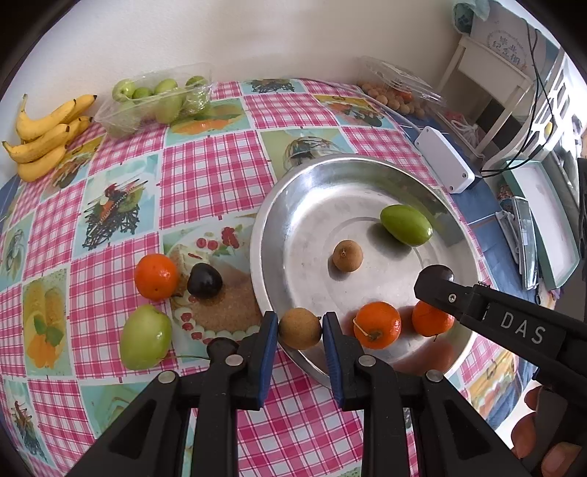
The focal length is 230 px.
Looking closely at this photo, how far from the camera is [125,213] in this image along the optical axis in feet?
0.607

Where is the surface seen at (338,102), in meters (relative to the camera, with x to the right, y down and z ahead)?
(0.075, -0.283, 0.334)

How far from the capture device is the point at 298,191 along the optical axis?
0.653ft

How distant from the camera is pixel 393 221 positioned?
0.203 m

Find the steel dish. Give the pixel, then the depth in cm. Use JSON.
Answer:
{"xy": [267, 235], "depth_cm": 17.0}

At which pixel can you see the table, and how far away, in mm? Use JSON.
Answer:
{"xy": [206, 172], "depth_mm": 219}

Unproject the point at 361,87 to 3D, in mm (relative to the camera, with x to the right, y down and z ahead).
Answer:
(144, -386, 384)

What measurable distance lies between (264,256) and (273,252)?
0.64 inches

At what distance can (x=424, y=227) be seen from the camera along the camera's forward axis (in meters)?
0.195

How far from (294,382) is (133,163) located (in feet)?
0.986

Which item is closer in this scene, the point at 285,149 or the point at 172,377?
the point at 172,377

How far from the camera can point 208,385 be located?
0.198ft

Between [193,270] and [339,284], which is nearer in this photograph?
[193,270]

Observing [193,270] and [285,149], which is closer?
[193,270]

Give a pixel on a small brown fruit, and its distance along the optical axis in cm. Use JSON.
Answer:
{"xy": [300, 327], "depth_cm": 11.3}

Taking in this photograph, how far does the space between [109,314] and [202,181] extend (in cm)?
16.3

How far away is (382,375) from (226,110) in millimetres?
362

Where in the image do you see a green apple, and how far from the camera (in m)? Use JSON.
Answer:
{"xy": [145, 337], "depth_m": 0.120}

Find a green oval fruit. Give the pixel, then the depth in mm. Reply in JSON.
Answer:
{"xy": [405, 229], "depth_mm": 199}

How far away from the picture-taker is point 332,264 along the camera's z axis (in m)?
0.200

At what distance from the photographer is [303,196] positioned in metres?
0.207

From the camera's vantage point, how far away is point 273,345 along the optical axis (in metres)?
0.096
